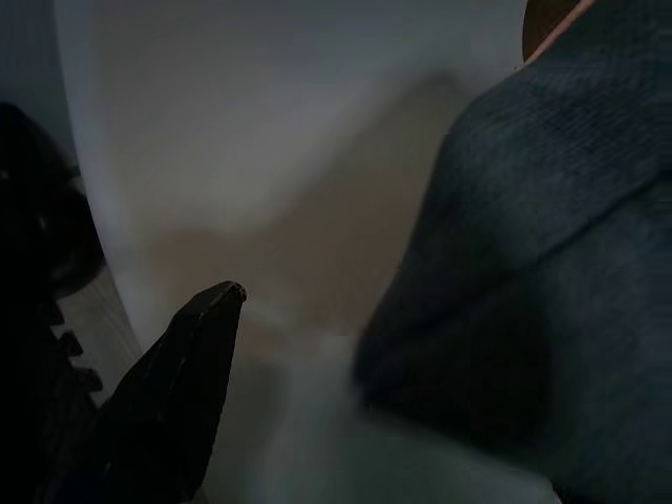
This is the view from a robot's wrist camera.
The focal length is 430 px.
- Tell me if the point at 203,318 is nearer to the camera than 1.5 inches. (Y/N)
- N.
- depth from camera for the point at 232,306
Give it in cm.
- 10.2 centimetres.
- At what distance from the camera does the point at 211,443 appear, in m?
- 0.086 metres.
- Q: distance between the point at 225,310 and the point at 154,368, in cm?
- 2.3 centimetres.
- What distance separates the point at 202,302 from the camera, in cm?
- 9.6 centimetres.
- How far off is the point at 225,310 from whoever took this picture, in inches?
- 3.8 inches.
